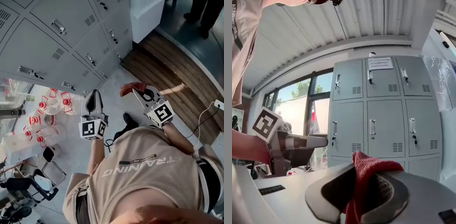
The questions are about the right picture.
The lockers located at x=379, y=112 is less than 300mm from camera, true? Answer yes or no.
No
Estimate the camera's range to the cloth located at x=368, y=169. Use a full sentence.
The distance between the lens and the cloth located at x=368, y=169 is 70mm.
Which lies at the greater depth: the spot at pixel x=306, y=93 or the spot at pixel x=360, y=135? Use a full sentence.
Ranking the spot at pixel x=306, y=93 and the spot at pixel x=360, y=135 by depth, the farther comes out as the spot at pixel x=306, y=93.
From where this photo was taken, how far away is the spot at pixel x=389, y=84? Use a full sentence.
The camera sees the spot at pixel x=389, y=84 at a depth of 592mm.
Who's farther from the camera here, the spot at pixel x=422, y=112 or the spot at pixel x=366, y=76? Use a full sentence.
Given the spot at pixel x=422, y=112 and the spot at pixel x=366, y=76, the farther one from the lens is the spot at pixel x=366, y=76.
What's the length of the vector from the cloth located at x=368, y=169 to the lockers located at x=379, y=112? Use a full sentence.
The distance separating the cloth located at x=368, y=169 and the lockers located at x=379, y=112 is roughly 548mm.
